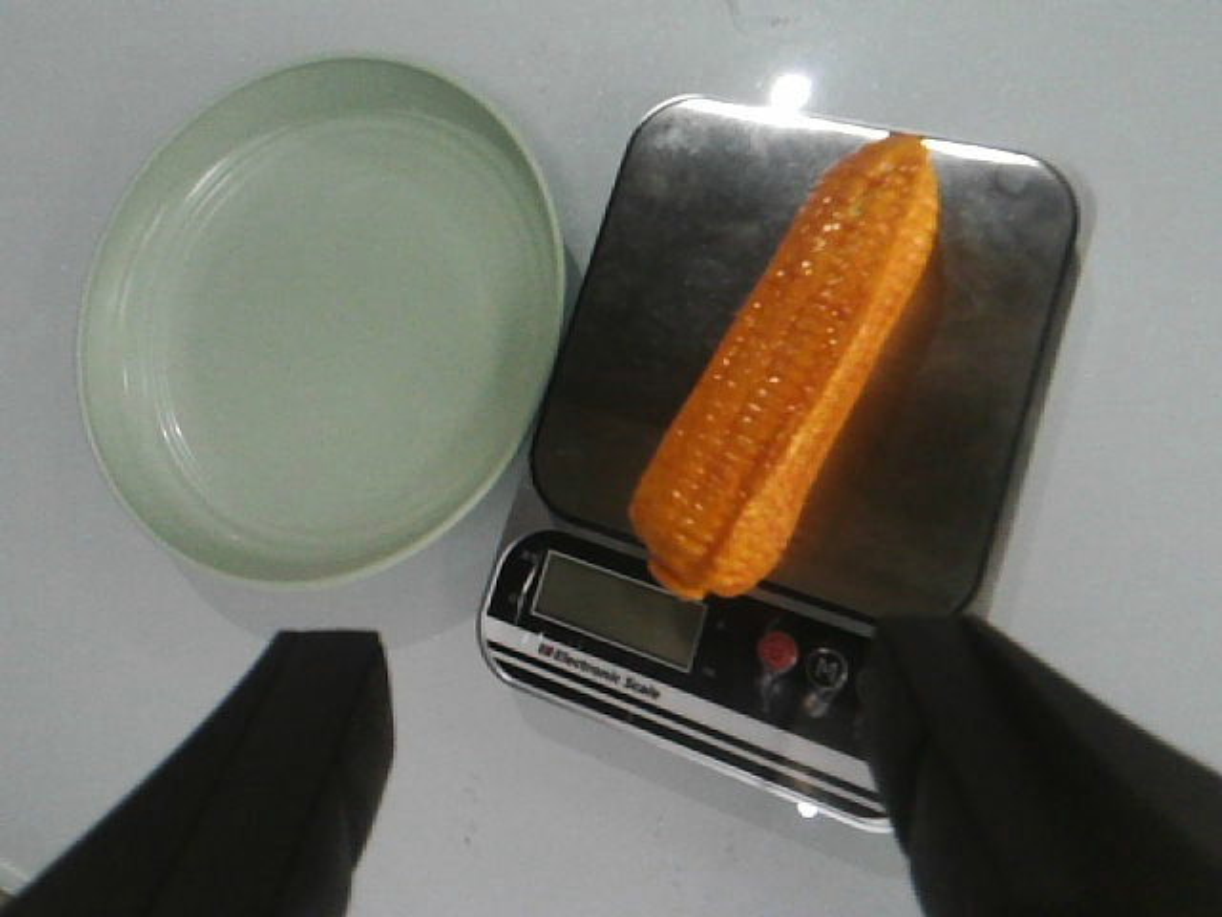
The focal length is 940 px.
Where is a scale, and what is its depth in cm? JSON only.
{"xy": [745, 682], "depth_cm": 28.1}
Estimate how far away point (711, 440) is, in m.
0.241
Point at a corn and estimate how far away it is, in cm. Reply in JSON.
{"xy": [732, 472], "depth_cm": 23.8}
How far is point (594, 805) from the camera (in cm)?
31.1
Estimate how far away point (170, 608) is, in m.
0.366
